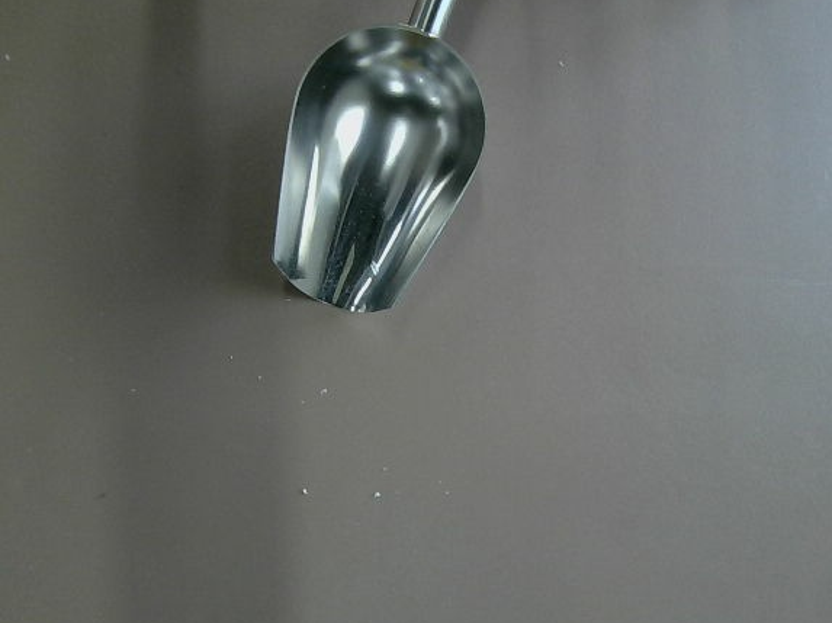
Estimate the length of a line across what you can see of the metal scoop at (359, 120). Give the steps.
True size ≈ 9.6 cm
Edge pixels: (292, 111), (484, 139)
Size in the image = sqrt((484 - 292)^2 + (139 - 111)^2) = 194 px
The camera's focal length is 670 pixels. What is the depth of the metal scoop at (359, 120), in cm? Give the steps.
Distance = focal length * true size / size in the image = 670 * 9.6 / 194 = 33.2 cm
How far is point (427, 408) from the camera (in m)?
0.373
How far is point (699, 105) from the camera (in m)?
0.390
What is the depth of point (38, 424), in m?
0.356
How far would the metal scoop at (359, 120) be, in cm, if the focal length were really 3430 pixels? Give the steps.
Distance = focal length * true size / size in the image = 3430 * 9.6 / 194 = 169.7 cm
